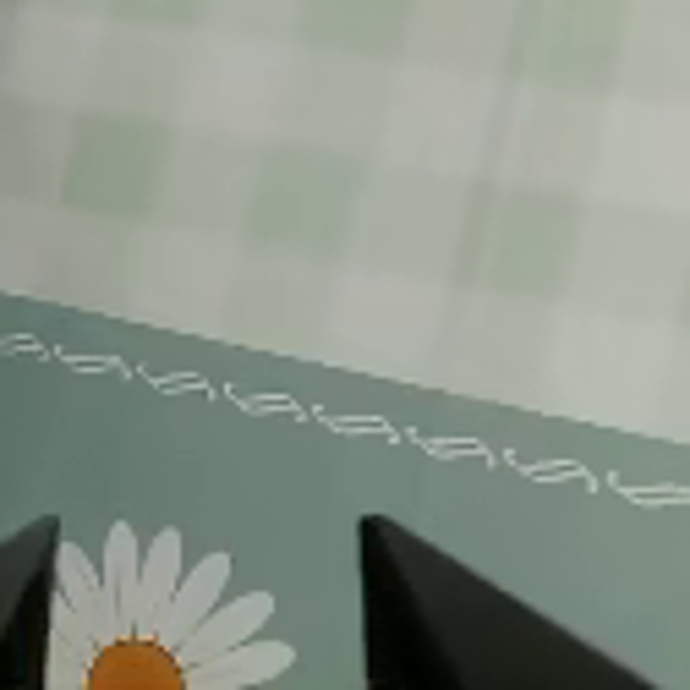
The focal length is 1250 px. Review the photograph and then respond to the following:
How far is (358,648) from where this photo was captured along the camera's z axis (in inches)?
17.65

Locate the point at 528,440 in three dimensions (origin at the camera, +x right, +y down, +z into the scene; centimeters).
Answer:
(6.3, 3.3, 44.8)

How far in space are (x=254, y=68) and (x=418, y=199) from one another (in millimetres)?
85

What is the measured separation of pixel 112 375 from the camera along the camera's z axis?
480mm

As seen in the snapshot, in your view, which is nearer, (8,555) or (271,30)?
(8,555)

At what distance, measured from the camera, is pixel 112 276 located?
48.6 cm

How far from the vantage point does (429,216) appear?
1.530 ft

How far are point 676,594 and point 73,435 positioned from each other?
22.2 cm

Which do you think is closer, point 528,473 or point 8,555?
point 8,555

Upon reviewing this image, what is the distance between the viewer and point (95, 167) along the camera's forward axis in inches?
19.43

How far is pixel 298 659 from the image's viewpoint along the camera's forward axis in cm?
45.1

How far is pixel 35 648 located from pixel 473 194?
0.320 meters

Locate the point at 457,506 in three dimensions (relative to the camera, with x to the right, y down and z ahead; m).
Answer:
(0.039, 0.057, 0.449)

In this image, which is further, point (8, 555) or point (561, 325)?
point (561, 325)

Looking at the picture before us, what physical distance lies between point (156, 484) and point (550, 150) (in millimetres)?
190

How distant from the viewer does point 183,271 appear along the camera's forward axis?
481 mm

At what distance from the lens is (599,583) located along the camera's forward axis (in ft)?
1.434

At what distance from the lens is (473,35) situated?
47.3 cm

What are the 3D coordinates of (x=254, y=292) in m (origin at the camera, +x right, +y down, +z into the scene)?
(-0.034, -0.020, 0.474)

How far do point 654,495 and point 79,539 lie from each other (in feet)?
0.681

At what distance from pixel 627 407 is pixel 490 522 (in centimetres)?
6.1
